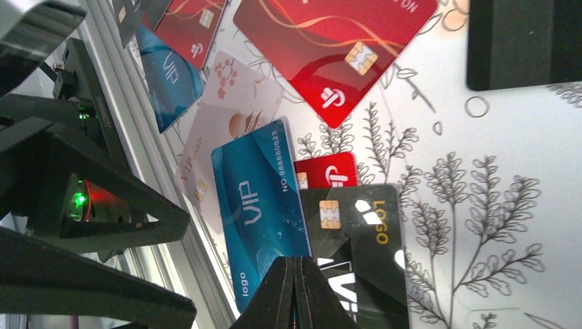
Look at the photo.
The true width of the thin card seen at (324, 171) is 1.2 centimeters.
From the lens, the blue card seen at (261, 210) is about 13.7 centimeters away.
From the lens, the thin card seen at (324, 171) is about 11.7 centimeters away.
